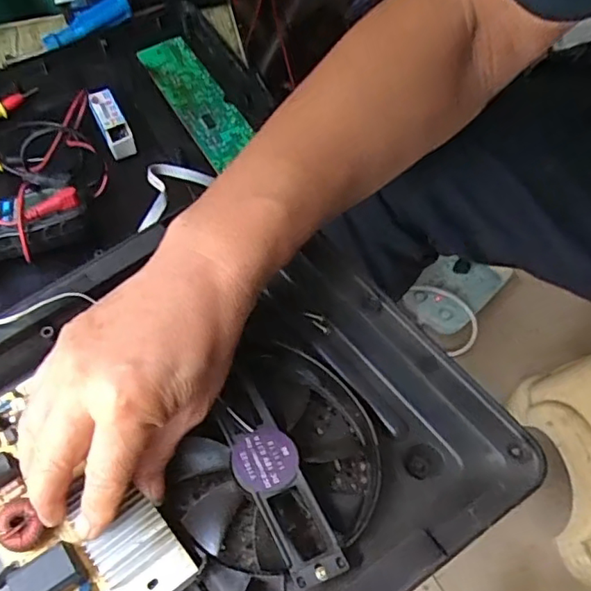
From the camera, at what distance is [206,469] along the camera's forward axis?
32.2 cm

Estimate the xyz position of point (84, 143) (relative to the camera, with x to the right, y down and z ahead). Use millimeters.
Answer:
(-178, -125, 463)

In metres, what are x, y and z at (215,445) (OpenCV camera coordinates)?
(-0.048, 0.090, 0.321)

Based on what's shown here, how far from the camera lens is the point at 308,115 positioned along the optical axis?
1.087 ft

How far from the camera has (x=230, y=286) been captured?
0.285 meters

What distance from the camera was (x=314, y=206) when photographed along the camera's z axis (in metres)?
0.320

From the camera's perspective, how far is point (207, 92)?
0.516m

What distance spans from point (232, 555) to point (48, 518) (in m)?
0.106

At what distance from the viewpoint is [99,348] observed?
256 mm

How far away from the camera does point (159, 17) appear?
571 mm

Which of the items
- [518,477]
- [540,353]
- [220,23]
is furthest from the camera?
[540,353]

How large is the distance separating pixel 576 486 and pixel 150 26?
724mm

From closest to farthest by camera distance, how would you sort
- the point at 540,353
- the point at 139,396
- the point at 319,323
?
the point at 139,396, the point at 319,323, the point at 540,353

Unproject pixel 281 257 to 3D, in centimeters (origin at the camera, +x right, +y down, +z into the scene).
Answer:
(-0.9, -1.9, 30.8)

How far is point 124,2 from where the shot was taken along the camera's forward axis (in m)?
0.548

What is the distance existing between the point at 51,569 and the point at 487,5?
1.275 ft

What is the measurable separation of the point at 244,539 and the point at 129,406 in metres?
0.123

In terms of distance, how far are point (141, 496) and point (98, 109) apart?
1.114ft

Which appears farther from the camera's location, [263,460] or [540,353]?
[540,353]

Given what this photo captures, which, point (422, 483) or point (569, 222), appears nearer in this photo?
point (422, 483)

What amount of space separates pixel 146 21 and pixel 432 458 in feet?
1.595

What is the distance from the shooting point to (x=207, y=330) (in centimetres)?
27.1

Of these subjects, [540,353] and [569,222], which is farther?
[540,353]
